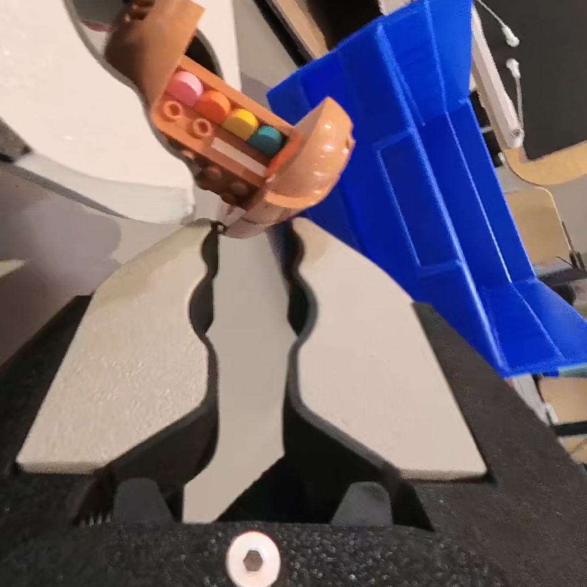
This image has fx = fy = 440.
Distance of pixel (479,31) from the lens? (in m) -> Depth: 0.548 metres.
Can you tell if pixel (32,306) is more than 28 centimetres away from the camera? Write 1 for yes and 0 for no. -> 0
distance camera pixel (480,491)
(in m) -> It's about 0.067 metres away.
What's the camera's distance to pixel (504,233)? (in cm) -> Roughly 50.1 centimetres from the viewpoint.
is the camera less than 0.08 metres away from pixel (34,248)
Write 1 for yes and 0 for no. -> 0
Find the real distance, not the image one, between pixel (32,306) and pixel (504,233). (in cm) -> 48.3 centimetres or so.
